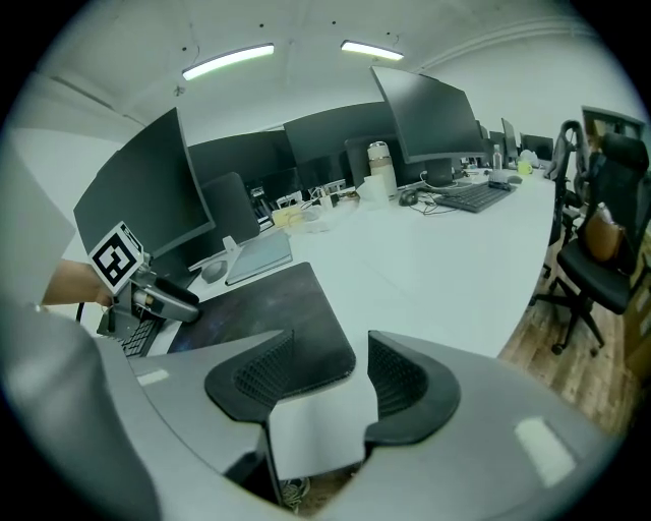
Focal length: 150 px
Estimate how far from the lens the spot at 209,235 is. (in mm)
465

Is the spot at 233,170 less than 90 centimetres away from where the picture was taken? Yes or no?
Yes.

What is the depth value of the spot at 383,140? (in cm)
51.9

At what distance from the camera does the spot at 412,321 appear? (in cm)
12.5

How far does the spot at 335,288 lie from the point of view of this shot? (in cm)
19.7

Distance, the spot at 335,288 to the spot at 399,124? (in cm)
45.4

